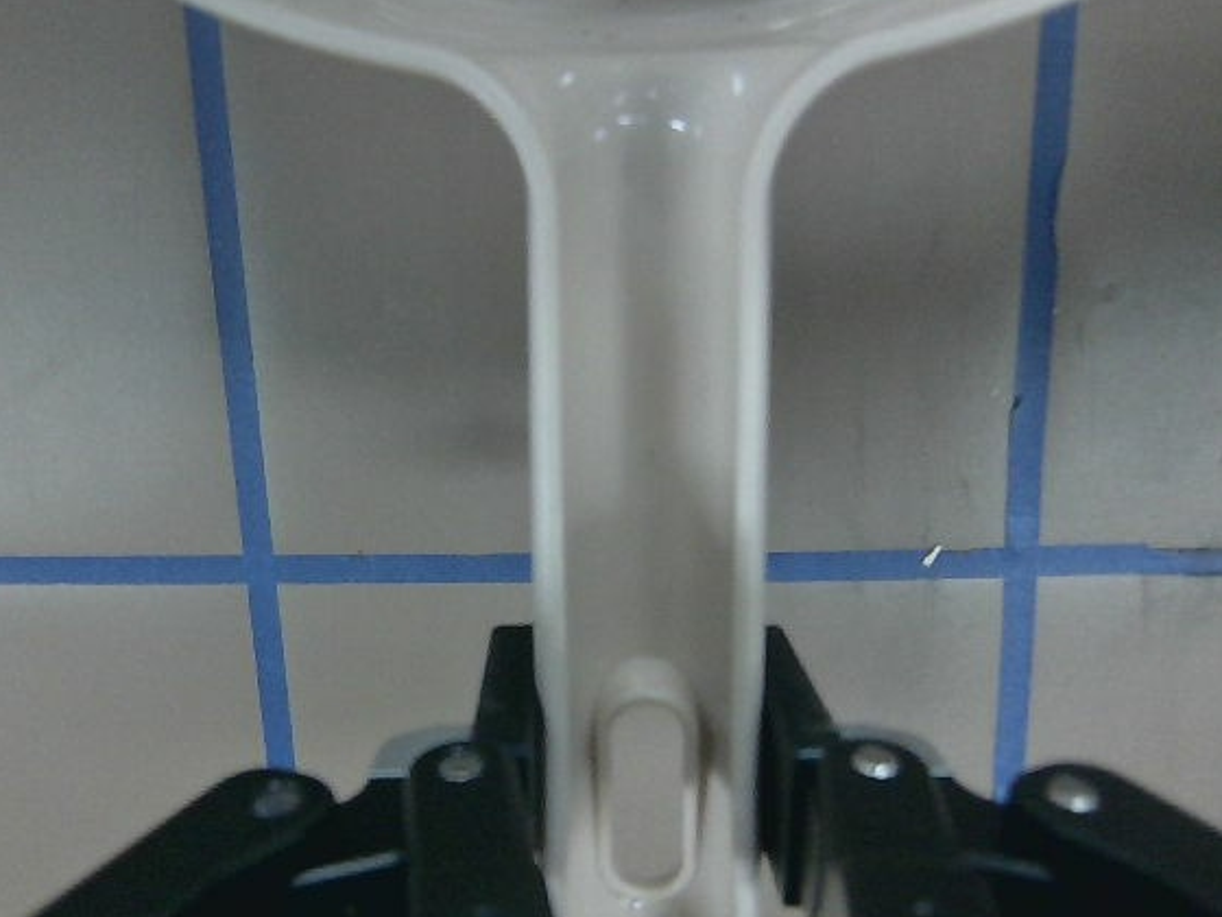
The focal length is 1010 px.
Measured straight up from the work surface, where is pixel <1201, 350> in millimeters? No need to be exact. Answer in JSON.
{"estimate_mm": 0}

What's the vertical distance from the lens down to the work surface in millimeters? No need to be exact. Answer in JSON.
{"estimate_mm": 310}

